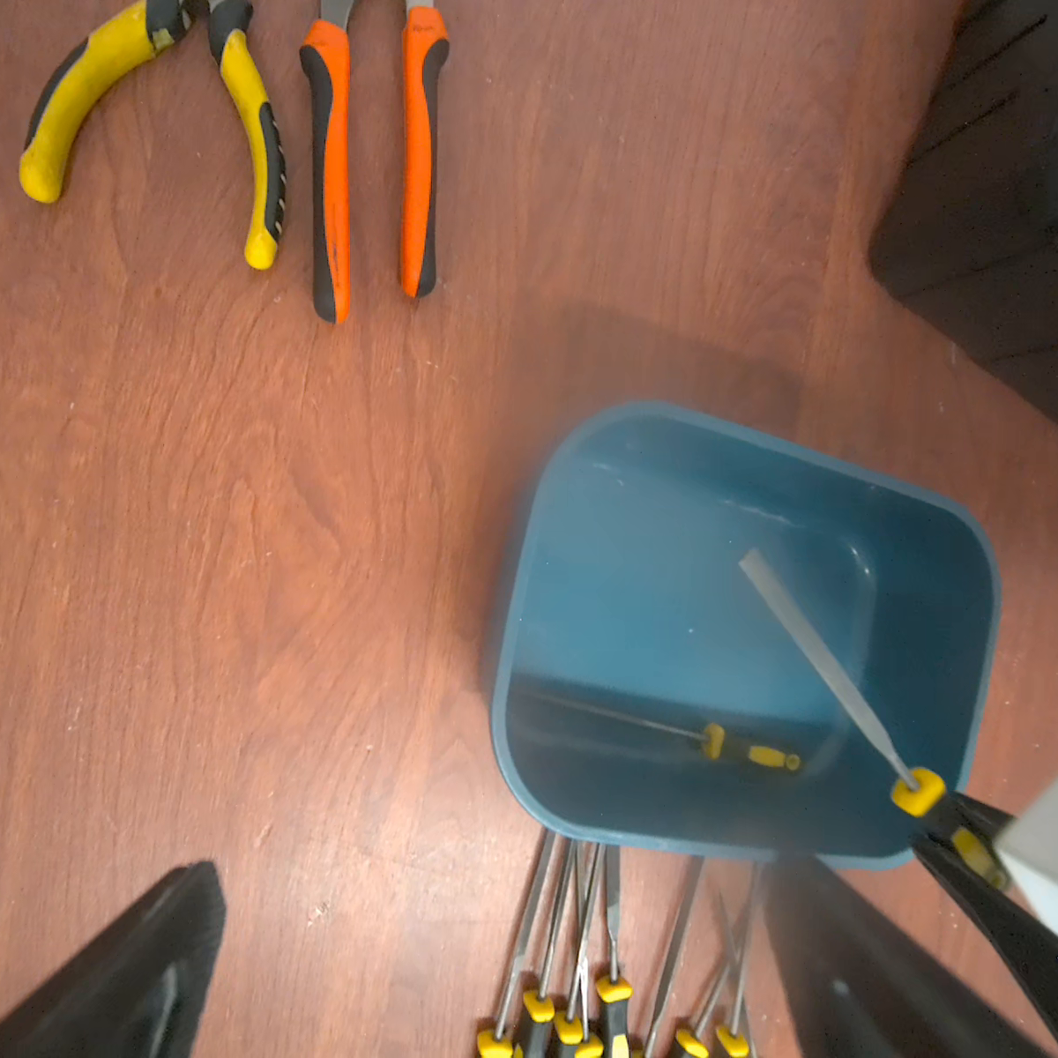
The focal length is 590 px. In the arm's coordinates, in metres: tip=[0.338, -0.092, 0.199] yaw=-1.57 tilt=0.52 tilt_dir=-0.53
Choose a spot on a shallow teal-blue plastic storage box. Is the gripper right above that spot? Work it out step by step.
Shallow teal-blue plastic storage box: at (638, 629)
Going straight down, the gripper lands at: (387, 644)
Gap right in the image ≈ 0.129 m
Gap up in the image ≈ 0.001 m
Image right, in the arm's axes = (cos(yaw), sin(yaw)) = (cos(-1.57), sin(-1.57)) = (0.001, -1.000)
Image up, in the arm's axes = (-sin(yaw), cos(yaw)) = (1.000, 0.001)
Move = gap right * image right + gap up * image up = 0.129 * (0.001, -1.000) + 0.001 * (1.000, 0.001) = (0.001, -0.129) m
Target = tip + move = (0.338, -0.092) + (0.001, -0.129) = (0.339, -0.221) m
Distance to move = sqrt(0.001^2 + (-0.129)^2) = 0.129 m
Lined up (within 0.02 m)? 0.129 >= 0.02, so no
